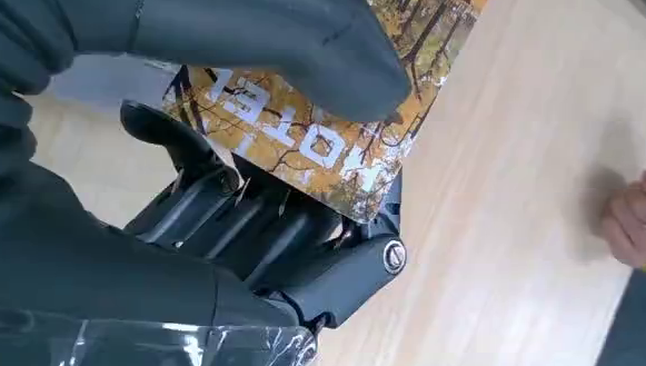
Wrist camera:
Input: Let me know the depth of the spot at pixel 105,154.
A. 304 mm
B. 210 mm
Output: B
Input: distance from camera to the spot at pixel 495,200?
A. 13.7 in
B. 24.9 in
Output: A
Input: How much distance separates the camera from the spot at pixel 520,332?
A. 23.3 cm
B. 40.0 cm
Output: B
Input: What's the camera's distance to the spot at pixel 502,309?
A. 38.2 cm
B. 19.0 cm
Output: A
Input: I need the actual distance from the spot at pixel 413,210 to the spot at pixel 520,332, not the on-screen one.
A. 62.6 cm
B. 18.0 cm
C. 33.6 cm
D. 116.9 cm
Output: B
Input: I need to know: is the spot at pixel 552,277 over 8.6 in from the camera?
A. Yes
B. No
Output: A
